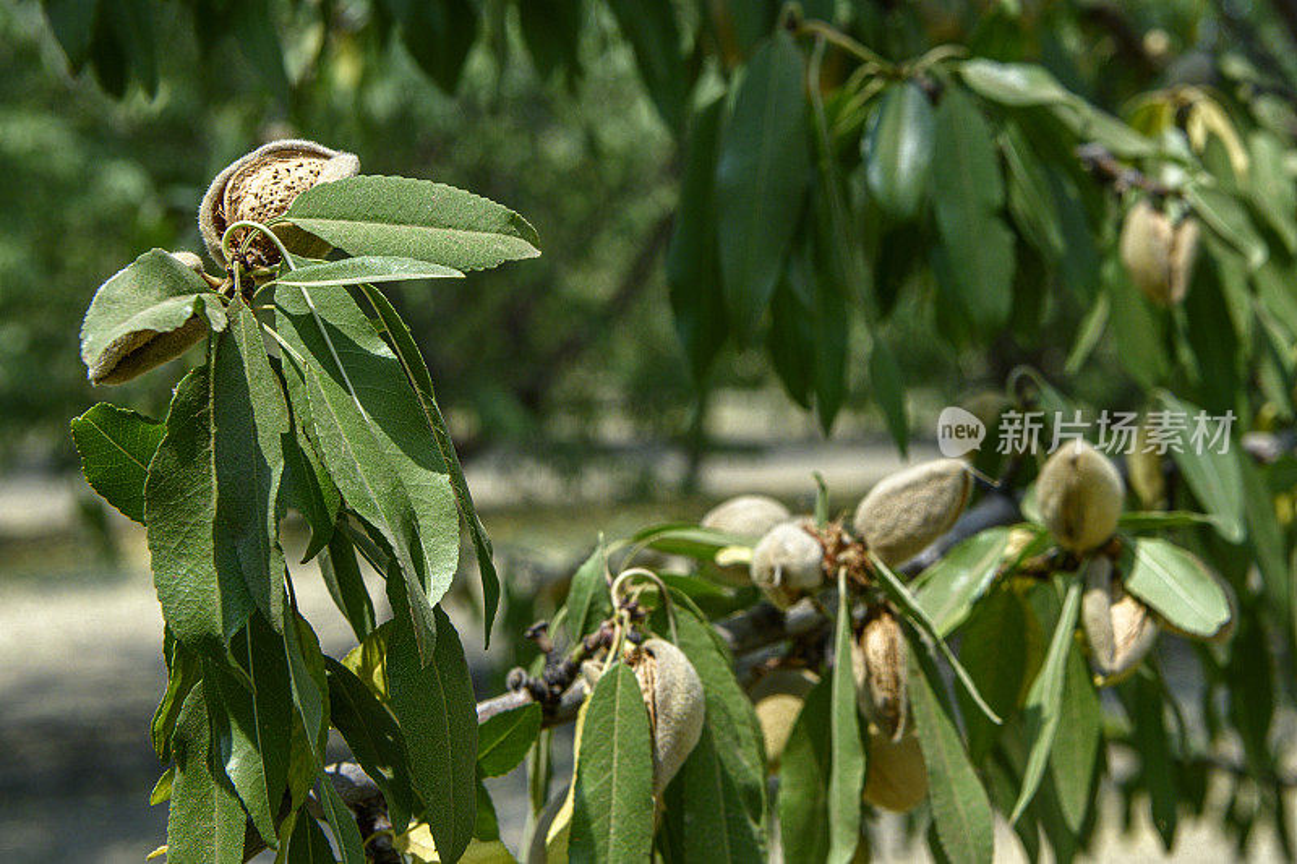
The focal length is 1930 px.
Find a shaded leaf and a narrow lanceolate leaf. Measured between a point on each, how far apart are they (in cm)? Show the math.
Shaded leaf: at (762, 179), depth ~ 64.7 cm
Narrow lanceolate leaf: at (376, 441), depth ~ 38.4 cm
Offset in the image plane ~ 12.6 cm
Depth offset = 64.7 - 38.4 = 26.3 cm
Total distance = sqrt(offset in the image plane**2 + depth offset**2) = sqrt(12.6**2 + 26.3**2) = 29.2 cm
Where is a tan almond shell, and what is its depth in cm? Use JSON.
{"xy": [268, 192], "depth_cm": 42.5}
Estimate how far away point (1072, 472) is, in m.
0.54
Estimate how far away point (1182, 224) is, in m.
0.69
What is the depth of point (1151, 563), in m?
0.55
